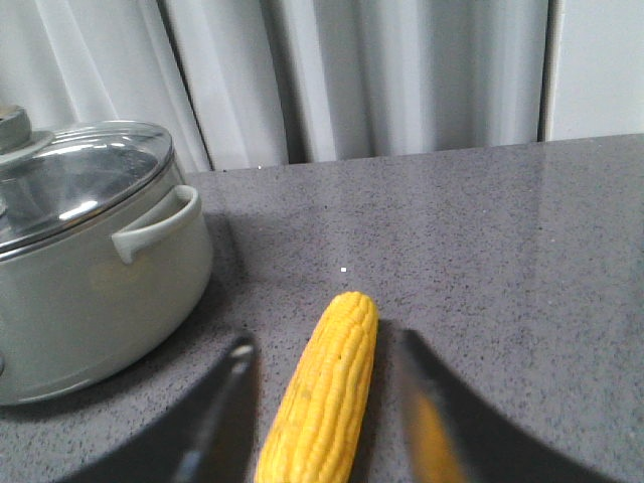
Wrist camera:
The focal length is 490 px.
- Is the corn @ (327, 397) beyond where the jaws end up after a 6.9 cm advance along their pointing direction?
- Yes
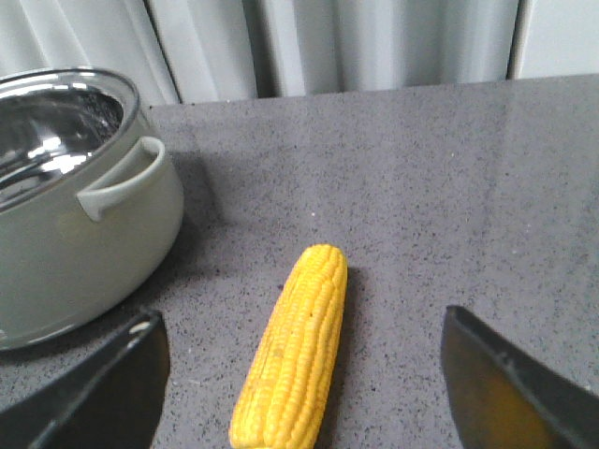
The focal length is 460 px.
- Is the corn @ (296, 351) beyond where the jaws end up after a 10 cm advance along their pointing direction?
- Yes
